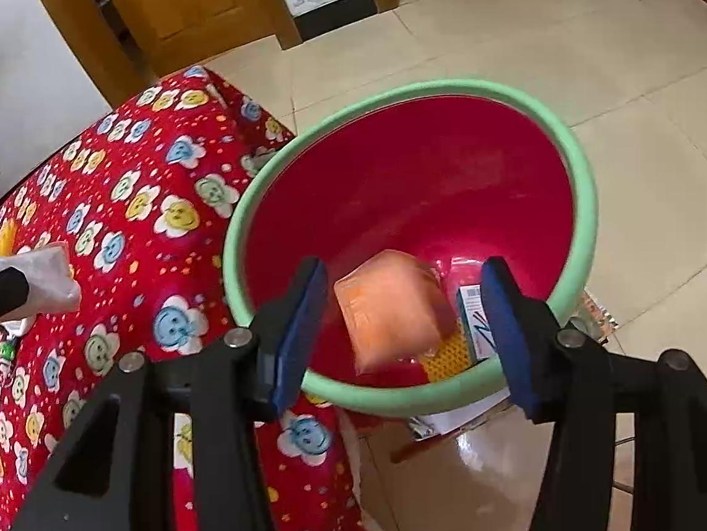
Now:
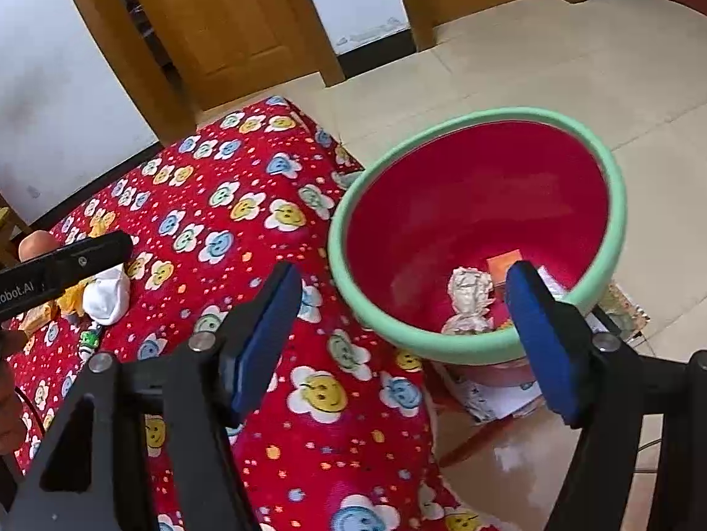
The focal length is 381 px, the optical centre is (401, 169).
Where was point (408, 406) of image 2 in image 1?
[314, 451]
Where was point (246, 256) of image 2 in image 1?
[133, 267]
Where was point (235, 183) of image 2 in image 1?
[136, 173]
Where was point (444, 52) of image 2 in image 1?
[410, 14]
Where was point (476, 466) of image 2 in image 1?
[431, 464]
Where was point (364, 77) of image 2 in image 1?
[322, 39]
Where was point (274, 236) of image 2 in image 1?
[161, 244]
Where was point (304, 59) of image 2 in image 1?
[260, 21]
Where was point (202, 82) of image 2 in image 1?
[157, 47]
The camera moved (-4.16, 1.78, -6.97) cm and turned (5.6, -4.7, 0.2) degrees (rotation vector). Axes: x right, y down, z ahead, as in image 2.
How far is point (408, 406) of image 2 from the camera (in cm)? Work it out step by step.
Match in image 1: (314, 451)
Lens distortion: too large to triangulate
Estimated depth ≈ 23.1 cm
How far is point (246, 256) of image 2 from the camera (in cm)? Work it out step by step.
Match in image 1: (133, 267)
Lens distortion: too large to triangulate
Estimated depth ≈ 28.6 cm
